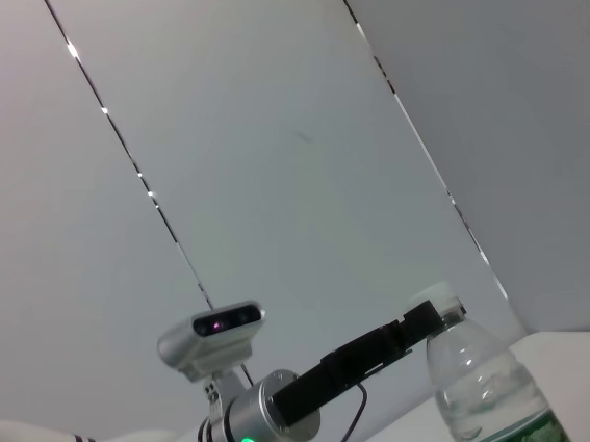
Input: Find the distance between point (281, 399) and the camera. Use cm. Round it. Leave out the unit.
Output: 42
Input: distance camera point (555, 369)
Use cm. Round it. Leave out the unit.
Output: 77
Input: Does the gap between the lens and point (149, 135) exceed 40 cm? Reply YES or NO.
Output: YES.
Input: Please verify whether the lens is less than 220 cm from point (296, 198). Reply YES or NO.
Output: YES.
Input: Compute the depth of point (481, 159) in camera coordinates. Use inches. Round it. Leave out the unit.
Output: 34
